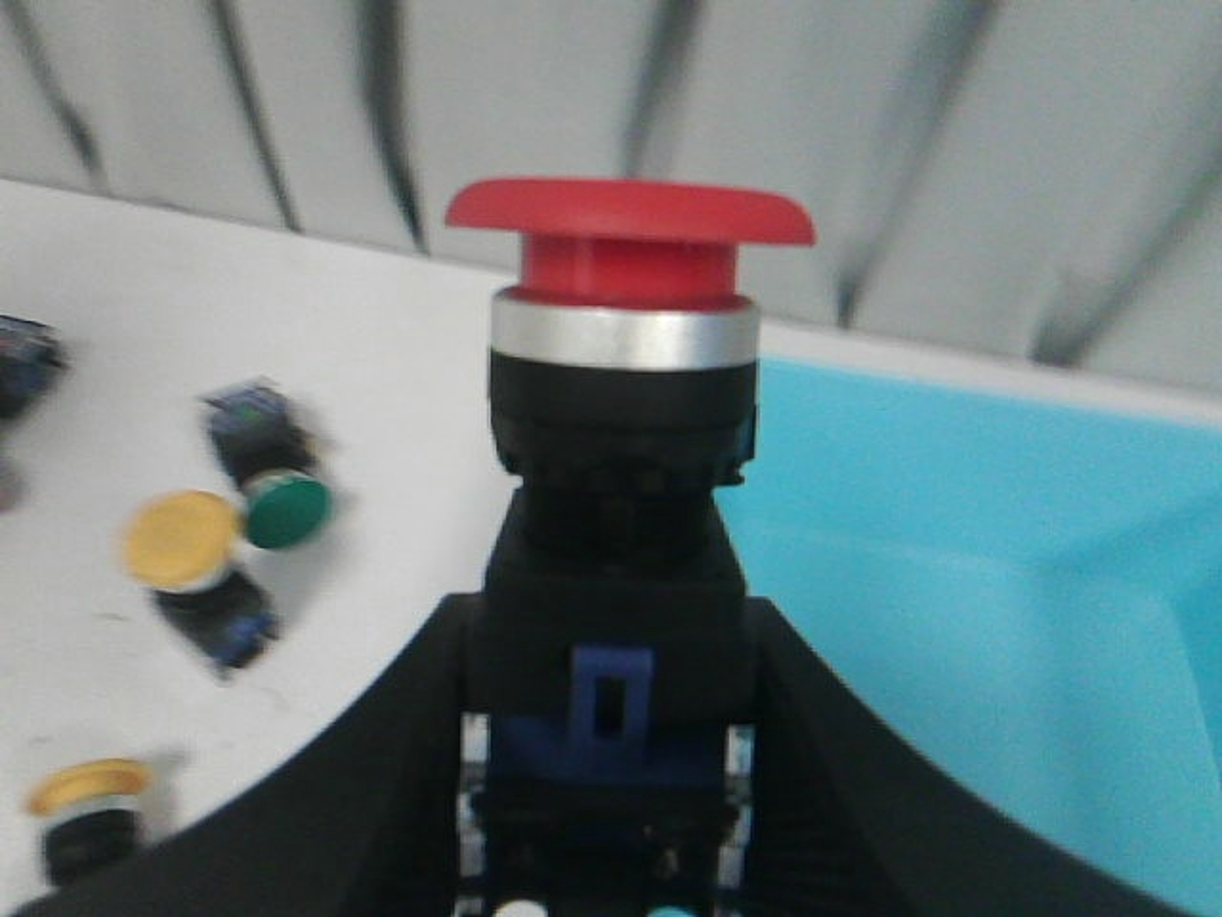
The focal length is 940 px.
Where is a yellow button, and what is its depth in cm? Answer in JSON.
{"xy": [180, 535], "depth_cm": 32.5}
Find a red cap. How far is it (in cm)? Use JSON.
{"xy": [625, 243], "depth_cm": 8.7}
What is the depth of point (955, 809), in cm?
7.1
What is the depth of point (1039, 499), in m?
0.391
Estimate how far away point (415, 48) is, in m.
0.429
